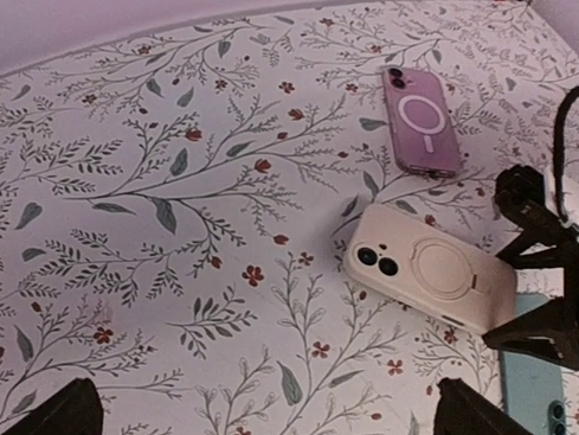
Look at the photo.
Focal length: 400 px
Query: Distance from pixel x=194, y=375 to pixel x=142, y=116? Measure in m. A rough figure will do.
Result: Approximately 0.25 meters.
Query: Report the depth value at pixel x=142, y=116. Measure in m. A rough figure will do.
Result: About 0.38 meters.
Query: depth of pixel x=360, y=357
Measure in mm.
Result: Estimated at 299 millimeters.
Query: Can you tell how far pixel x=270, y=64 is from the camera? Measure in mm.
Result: 433 millimeters from the camera.
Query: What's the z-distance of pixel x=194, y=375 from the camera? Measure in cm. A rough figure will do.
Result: Close to 28 centimeters.
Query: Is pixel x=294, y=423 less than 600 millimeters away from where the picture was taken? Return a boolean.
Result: true
